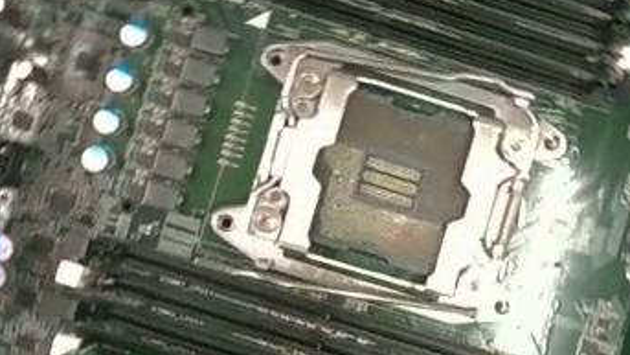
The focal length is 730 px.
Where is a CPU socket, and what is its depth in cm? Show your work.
Location: (397, 164)
Opposite edges: (365, 297), (413, 67)
Size in the image = √((413 − 365)² + (297 − 67)²) = 235 px
Physical size ≈ 7.7 cm
Depth = focal length × physical size ÷ size in the image = 730 × 7.7 ÷ 235 = 23.9 cm
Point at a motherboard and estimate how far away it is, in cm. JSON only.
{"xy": [311, 155], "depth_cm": 23.0}
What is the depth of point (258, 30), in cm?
23.8
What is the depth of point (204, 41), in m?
0.232
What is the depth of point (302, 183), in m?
0.230
